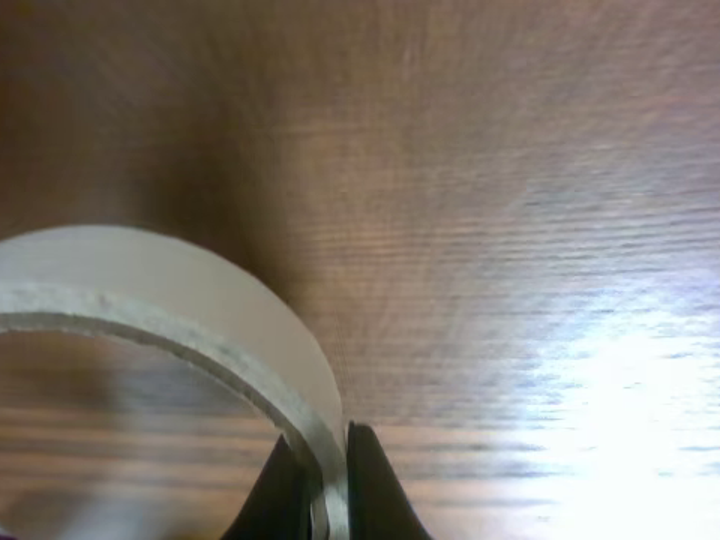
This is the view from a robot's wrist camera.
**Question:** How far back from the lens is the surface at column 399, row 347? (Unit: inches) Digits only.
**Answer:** 4.9

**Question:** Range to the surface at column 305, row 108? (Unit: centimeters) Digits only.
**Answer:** 10.4

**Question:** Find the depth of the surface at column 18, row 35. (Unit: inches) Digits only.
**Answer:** 4.0

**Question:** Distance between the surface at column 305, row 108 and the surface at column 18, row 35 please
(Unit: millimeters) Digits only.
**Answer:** 65

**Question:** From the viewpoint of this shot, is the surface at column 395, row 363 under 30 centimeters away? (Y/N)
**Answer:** Y

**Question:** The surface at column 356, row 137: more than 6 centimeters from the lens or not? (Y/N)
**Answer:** Y

